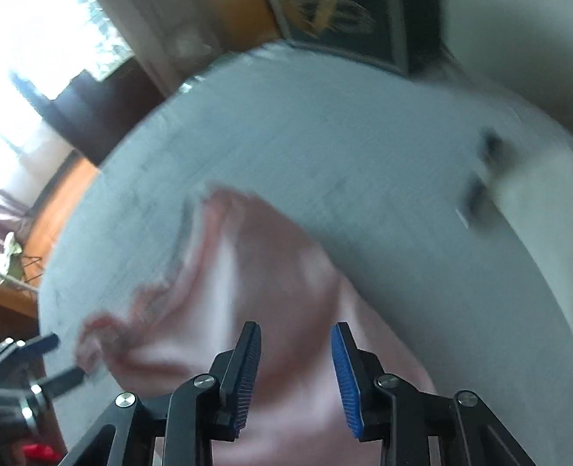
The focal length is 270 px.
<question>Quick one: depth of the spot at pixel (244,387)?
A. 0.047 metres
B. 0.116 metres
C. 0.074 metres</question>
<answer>C</answer>
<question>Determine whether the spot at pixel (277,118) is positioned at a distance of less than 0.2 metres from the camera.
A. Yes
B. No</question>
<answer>B</answer>
